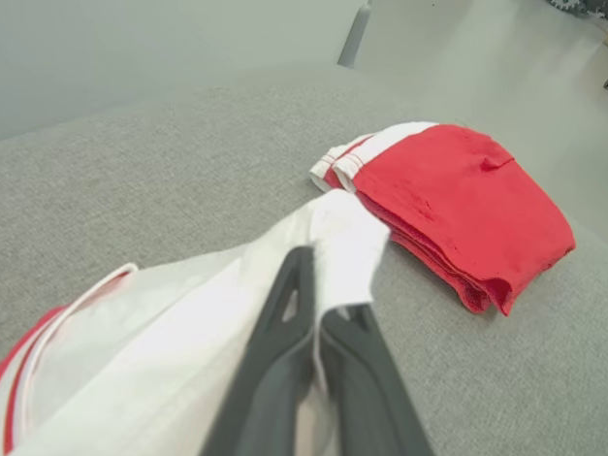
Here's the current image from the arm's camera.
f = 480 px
**Question:** What's the distance to point (214, 181) from the camera position? Round it.
**Answer:** The photo places point (214, 181) at a depth of 0.29 m.

**Question:** How far does the camera sit from point (401, 200)? Round it.
**Answer:** The distance from the camera to point (401, 200) comes out to 0.30 m.

**Question:** I want to know how far point (555, 126) is from the camera. Round it.
**Answer:** Along the camera's viewing axis, point (555, 126) is 1.57 m out.

